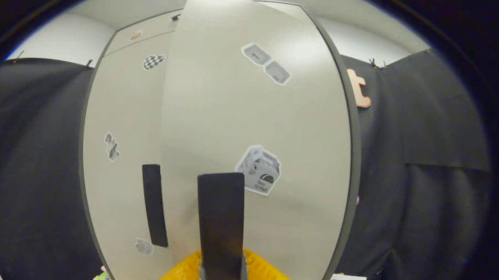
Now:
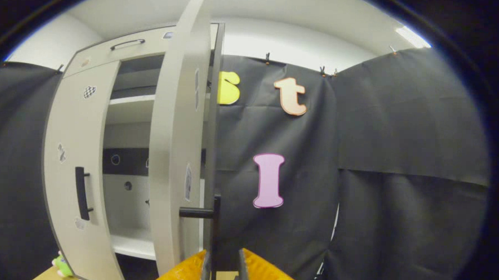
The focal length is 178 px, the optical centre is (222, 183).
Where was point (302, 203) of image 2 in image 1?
[374, 201]
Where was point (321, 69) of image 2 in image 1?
[371, 61]
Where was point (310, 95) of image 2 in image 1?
[370, 87]
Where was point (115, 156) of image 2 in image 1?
hidden
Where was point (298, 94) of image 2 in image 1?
[360, 86]
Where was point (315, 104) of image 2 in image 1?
[376, 96]
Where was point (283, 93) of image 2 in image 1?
[347, 84]
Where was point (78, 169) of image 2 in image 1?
[148, 167]
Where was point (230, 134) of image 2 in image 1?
hidden
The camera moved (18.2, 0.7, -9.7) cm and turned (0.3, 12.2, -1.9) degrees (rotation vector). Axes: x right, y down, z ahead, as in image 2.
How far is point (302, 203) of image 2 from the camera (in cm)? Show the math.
Same point in image 1: (374, 201)
Lens distortion: too large to triangulate
Estimated depth ≈ 91.5 cm
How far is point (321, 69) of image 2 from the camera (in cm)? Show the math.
Same point in image 1: (371, 61)
Lens distortion: too large to triangulate
Estimated depth ≈ 80.4 cm
